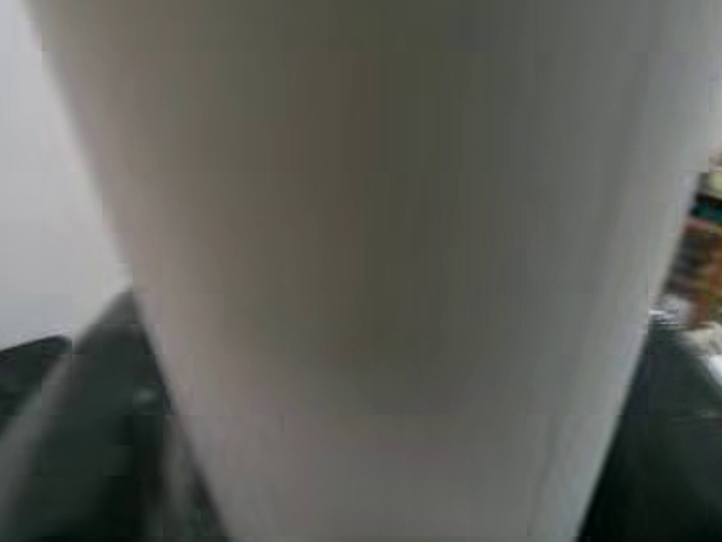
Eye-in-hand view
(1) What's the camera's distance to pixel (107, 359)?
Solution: 7.0 centimetres
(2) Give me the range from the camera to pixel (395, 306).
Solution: 5.5 centimetres
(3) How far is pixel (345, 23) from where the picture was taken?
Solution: 4.5 centimetres
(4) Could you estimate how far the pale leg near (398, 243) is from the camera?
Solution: 5.2 centimetres
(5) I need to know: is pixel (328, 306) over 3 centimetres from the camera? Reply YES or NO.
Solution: YES
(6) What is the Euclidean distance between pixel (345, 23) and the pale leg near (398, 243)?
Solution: 1.5 centimetres
